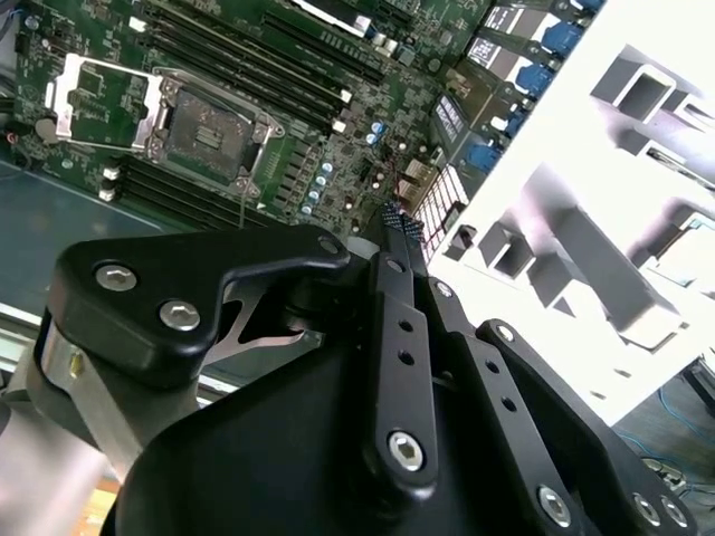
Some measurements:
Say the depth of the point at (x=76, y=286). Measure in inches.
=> The distance from the camera to the point at (x=76, y=286) is 2.7 inches.
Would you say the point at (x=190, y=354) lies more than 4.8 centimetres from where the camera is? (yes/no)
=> Yes.
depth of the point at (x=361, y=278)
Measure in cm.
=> The point at (x=361, y=278) appears at a camera distance of 11.7 centimetres.
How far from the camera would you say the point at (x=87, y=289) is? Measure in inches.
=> The distance from the camera to the point at (x=87, y=289) is 2.7 inches.
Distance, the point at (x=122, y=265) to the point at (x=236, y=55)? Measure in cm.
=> Measured point to point, the point at (x=122, y=265) and the point at (x=236, y=55) are 27.8 centimetres apart.
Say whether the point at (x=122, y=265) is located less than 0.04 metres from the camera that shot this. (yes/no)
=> No.
